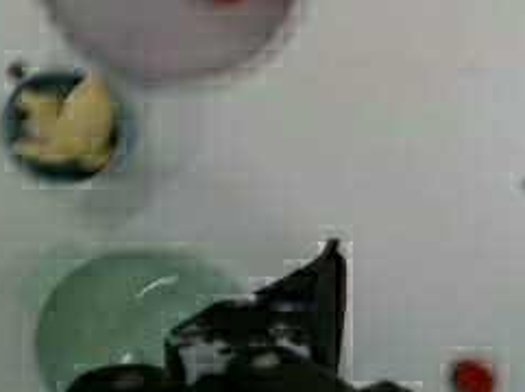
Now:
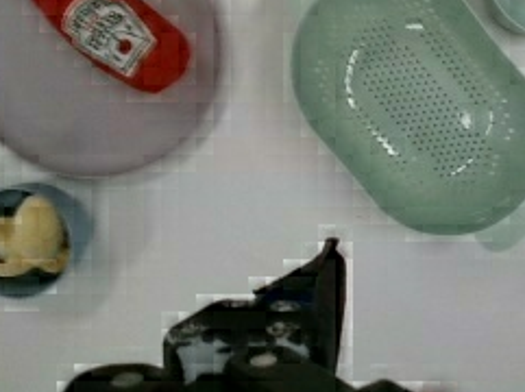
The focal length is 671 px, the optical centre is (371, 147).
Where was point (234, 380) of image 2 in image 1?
on the gripper
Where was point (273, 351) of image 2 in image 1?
on the gripper
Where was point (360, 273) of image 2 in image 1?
hidden
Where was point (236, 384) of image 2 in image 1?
on the gripper
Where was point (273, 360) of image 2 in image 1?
on the gripper
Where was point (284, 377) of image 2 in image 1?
on the gripper
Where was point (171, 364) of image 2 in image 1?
on the gripper
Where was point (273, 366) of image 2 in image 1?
on the gripper
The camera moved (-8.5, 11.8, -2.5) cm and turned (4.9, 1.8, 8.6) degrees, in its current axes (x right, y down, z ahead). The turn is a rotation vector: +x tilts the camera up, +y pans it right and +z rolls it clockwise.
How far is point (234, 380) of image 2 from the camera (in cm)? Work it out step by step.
Same point in image 1: it moves with the camera, so can't triangulate
Depth by eye: about 10.2 cm
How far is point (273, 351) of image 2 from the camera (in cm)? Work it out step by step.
Same point in image 1: it moves with the camera, so can't triangulate
Depth by eye: about 10.4 cm
